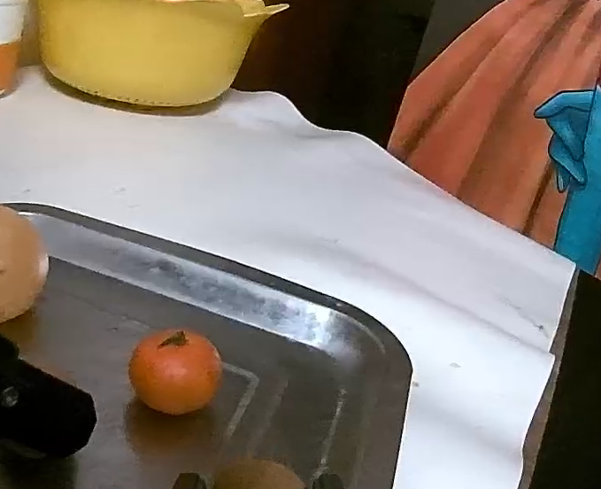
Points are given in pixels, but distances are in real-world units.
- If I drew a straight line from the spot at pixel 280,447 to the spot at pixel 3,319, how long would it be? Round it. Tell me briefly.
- About 0.11m apart.
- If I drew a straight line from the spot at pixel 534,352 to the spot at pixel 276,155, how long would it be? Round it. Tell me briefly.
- About 0.26m apart.
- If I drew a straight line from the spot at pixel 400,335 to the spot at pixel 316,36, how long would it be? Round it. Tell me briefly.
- About 0.52m apart.
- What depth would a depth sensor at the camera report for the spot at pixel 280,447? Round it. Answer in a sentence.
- Its depth is about 0.20m.
